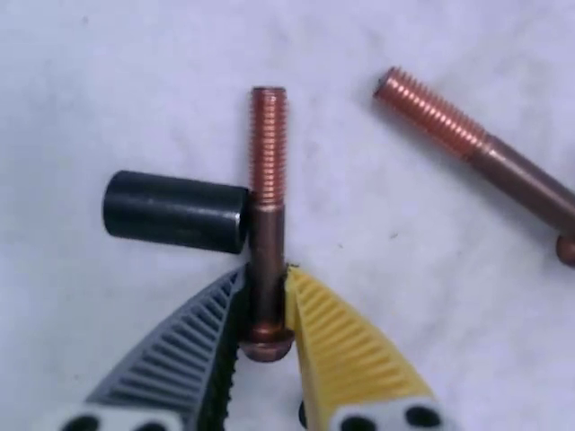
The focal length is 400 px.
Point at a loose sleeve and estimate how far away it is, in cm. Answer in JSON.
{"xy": [174, 210], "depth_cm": 10.1}
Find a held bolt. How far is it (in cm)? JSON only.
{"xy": [267, 224], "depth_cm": 10.7}
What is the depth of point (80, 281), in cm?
12.9
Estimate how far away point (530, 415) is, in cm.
14.2
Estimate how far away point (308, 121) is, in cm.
10.5
